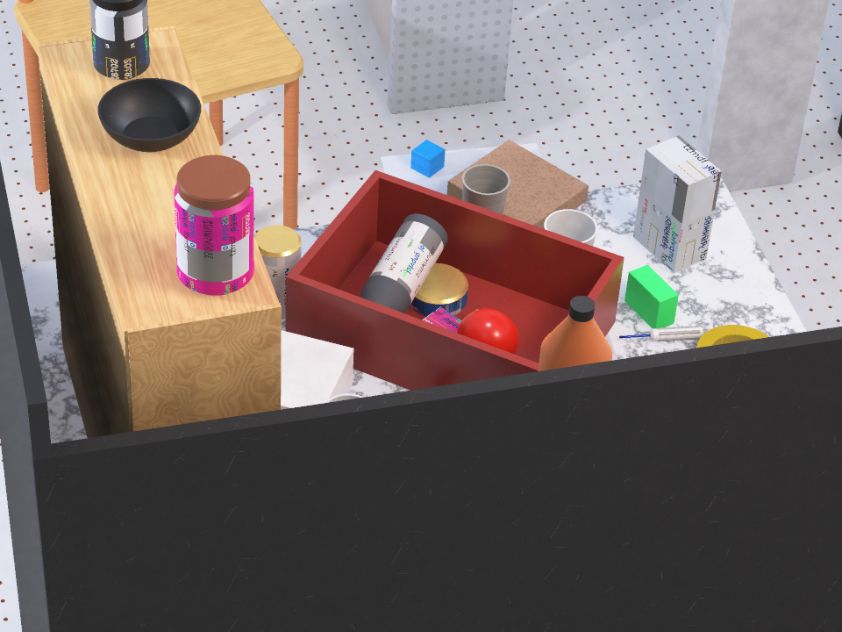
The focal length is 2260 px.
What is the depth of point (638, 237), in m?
3.271
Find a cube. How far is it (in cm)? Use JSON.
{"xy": [427, 158], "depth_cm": 333.9}
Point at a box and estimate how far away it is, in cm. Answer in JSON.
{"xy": [676, 204], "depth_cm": 315.9}
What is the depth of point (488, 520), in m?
2.596
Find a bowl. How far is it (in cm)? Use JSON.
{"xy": [149, 113], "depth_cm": 262.2}
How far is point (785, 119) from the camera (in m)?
4.575
